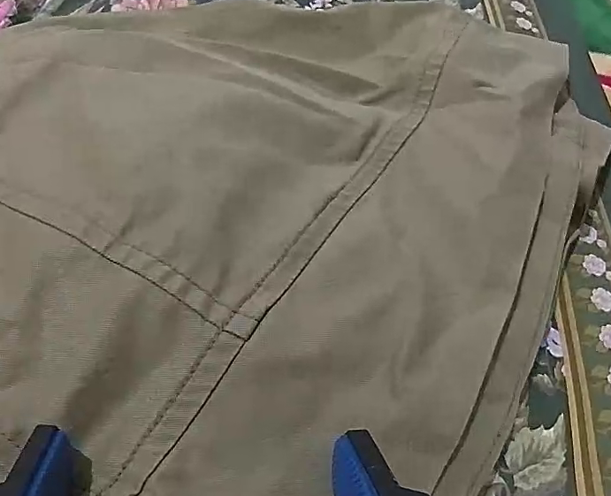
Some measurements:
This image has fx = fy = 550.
Query: Depth ordering question: the point at 549,393 in front of the point at 410,343 relative to the camera?
Result: nope
Query: Taking depth into account, what's the distance between the point at 530,264 and the point at 410,343, in meters? Just the number.
Result: 0.060
Query: I wonder if the point at 242,483 is further away from the camera than the point at 530,264.
Result: nope
Query: Please give distance of the point at 507,213 from the point at 561,231. Report lengths in meters. Just the number.
Result: 0.027
Query: How far are the point at 242,483 and the point at 501,112 from each other, in meters? Just the number.
Result: 0.175
Query: Is the gap between the camera and the point at 561,231 smaller than 0.3 m?
Result: yep
Query: How far is the point at 501,112 from where the picture was taken, in meters? Just the number.
Result: 0.210
